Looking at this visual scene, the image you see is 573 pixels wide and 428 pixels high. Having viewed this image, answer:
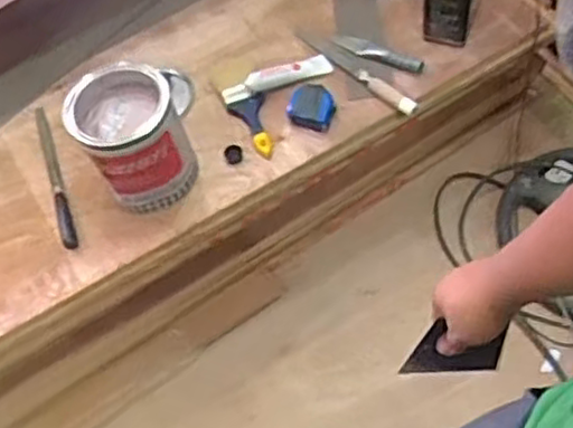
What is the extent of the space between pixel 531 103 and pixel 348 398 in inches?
27.71

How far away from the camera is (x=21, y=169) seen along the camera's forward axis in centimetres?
133.9

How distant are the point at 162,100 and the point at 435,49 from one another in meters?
0.48

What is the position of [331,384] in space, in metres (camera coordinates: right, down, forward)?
(0.083, 0.307, 1.403)

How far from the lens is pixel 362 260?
150.9 centimetres

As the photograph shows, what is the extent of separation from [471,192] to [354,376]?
0.42m

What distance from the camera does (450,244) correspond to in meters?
1.46

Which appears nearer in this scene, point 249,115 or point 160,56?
point 249,115

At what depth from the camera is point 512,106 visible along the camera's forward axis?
1523 mm

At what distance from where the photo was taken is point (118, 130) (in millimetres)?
1213

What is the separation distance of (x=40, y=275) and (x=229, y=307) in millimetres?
376

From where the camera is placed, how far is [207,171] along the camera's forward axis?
129.0 cm

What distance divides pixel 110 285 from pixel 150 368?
0.869 feet

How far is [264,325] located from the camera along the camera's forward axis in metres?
1.49

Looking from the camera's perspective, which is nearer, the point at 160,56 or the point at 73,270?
the point at 73,270

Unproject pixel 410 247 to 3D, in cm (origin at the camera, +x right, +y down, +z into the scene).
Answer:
(24.5, 6.5, 150.9)

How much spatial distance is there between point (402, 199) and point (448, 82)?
34.4 cm

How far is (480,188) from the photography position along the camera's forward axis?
1.50 m

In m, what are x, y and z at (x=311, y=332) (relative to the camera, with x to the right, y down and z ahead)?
(0.049, 0.222, 1.461)

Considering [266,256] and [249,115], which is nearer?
[249,115]

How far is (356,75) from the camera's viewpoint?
132.8cm
